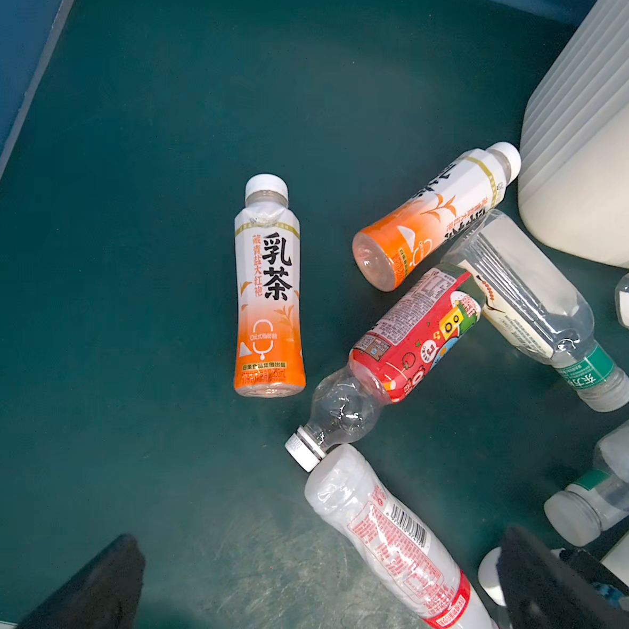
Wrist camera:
Operator: A person facing the same way as the camera: which side of the red-label bottle near <410, 333> is the orange milk-tea bottle near <269, 288> on for them, left or right?
Robot: Left
Operator: If a sideways scanning beam hits the orange milk-tea bottle near <269, 288> after the white bottle near <389, 544>, is it travelling toward the right or left?
Robot: Left
Operator: If the red-label bottle near <410, 333> were pushed directly away from the centre of the photo, which way would it move in the image, left or right?
Robot: Right
